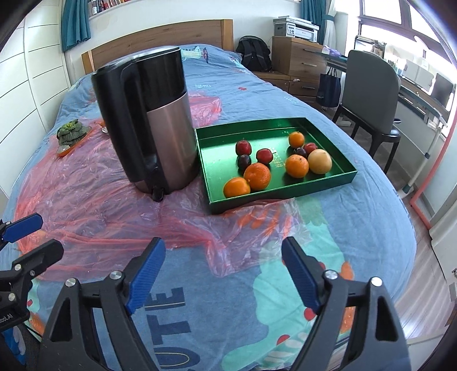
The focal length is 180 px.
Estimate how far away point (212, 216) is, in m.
0.258
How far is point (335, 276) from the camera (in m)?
0.064
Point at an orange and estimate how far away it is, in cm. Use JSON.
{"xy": [257, 175], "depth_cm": 27.1}
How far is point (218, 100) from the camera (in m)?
0.563
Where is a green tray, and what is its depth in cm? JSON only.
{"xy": [216, 141], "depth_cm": 39.8}
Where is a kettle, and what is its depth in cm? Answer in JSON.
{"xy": [140, 90], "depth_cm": 16.8}
